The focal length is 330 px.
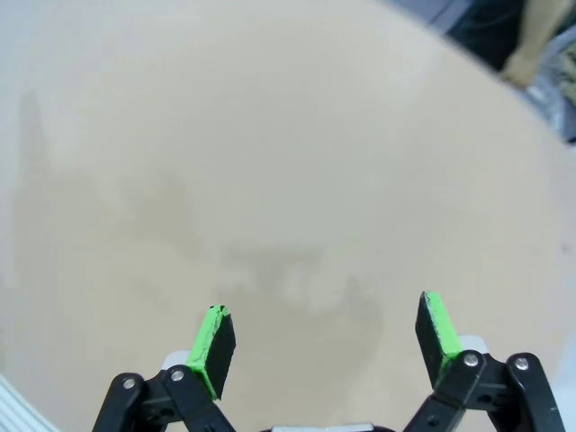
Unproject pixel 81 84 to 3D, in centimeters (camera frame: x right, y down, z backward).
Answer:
(-23.4, -15.6, -29.2)

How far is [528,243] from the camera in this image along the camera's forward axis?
1.148 feet

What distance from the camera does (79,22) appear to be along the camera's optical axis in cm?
30.3

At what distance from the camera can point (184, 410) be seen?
0.07 meters

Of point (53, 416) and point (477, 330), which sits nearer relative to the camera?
point (53, 416)

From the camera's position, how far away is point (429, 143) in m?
0.34

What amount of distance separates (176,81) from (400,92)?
0.831 feet

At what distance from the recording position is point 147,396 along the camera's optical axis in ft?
0.27

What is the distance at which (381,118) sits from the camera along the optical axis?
0.34m

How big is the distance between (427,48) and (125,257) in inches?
17.52

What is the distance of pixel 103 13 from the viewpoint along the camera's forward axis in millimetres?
309

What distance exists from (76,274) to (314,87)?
31.1 centimetres

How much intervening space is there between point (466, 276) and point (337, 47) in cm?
30.5

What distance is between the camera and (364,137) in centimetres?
33.2

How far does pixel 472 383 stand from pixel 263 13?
40.8cm

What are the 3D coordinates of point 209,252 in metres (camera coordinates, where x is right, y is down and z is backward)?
(-0.072, 0.027, -0.290)

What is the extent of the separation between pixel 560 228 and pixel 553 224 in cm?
1.8

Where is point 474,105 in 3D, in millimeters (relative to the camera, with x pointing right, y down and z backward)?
(250, -157, -370)

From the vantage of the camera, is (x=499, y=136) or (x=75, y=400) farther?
(x=499, y=136)

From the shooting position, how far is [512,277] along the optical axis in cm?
33.7
